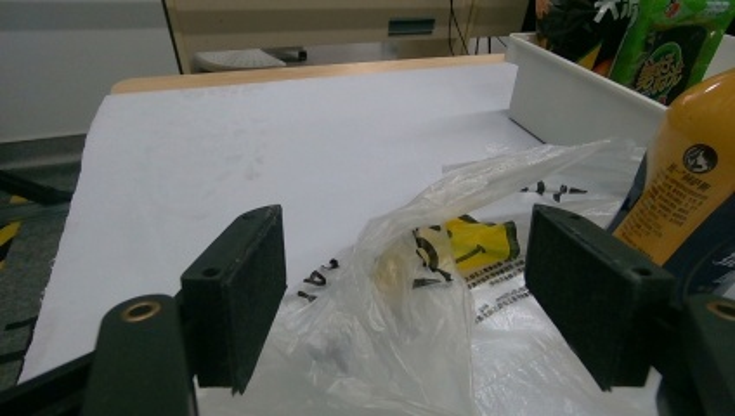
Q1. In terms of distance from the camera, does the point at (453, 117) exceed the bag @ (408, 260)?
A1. yep

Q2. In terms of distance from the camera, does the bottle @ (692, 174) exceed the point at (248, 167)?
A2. nope

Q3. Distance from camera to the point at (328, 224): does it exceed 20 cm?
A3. yep

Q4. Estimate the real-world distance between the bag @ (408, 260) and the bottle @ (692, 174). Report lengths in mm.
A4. 116

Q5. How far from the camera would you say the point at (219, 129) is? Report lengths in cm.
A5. 34.6

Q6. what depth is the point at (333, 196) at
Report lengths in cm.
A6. 28.2

